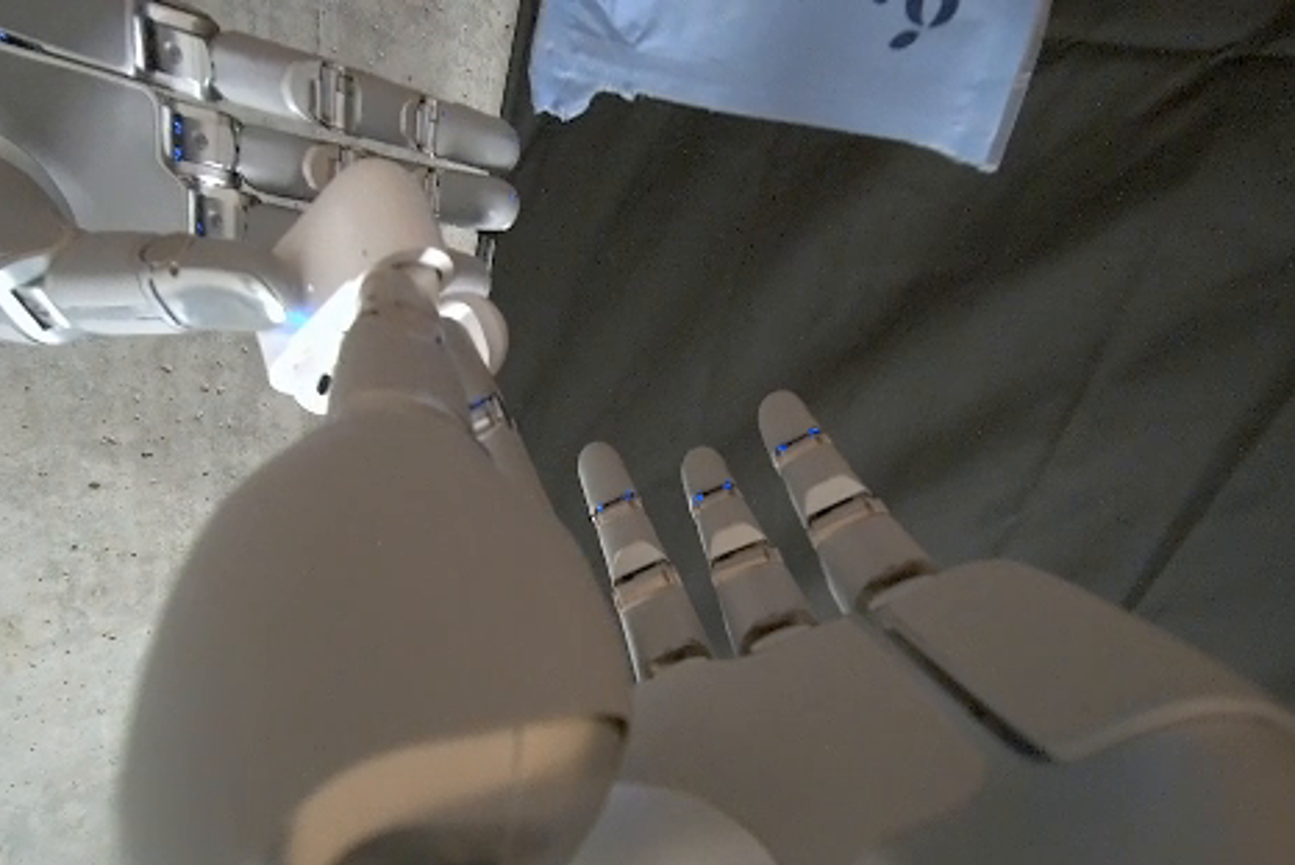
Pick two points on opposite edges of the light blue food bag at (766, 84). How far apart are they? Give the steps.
Actual size ≈ 13.2 cm
Endpoints: (532, 84), (1026, 84)
Size in the image = 1026 - 532 = 494 px
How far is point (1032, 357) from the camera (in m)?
0.440
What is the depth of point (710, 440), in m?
0.628
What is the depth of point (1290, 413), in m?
0.365
